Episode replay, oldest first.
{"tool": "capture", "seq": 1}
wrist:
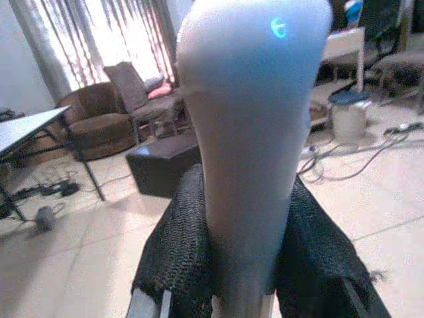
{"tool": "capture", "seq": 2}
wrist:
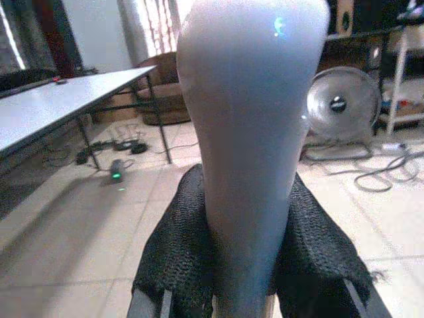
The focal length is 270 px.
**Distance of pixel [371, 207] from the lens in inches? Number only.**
43.6

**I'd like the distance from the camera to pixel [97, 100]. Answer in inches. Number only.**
35.0

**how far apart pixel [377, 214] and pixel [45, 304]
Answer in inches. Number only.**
50.1

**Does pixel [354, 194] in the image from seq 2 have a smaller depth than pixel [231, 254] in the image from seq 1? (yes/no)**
no

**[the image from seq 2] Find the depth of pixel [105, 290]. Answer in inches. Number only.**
37.1

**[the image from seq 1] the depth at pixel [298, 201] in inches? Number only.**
2.7

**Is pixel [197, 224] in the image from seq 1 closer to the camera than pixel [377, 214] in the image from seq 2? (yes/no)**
yes

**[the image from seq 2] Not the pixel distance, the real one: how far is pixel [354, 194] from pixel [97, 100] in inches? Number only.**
43.7

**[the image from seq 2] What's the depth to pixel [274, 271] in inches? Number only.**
2.6

